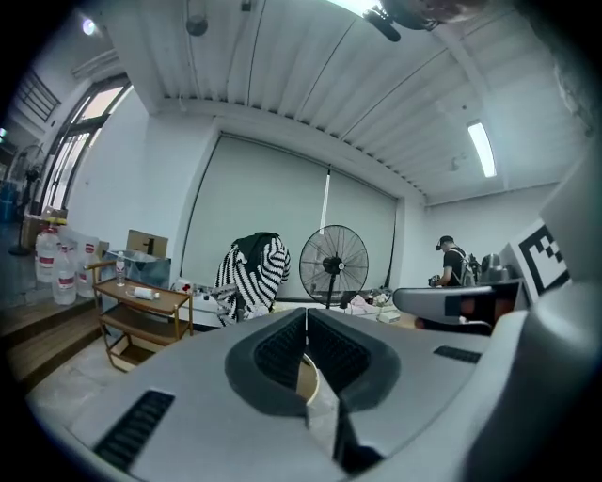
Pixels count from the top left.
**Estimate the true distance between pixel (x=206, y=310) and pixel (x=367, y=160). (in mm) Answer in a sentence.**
Pixel (x=206, y=310) and pixel (x=367, y=160) sit about 3108 millimetres from each other.

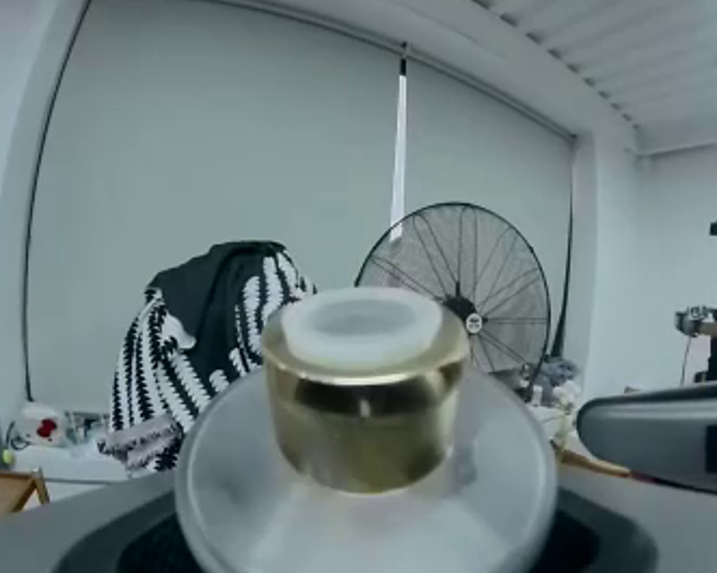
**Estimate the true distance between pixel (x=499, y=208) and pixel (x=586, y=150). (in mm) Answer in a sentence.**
Pixel (x=499, y=208) and pixel (x=586, y=150) sit about 1195 millimetres from each other.

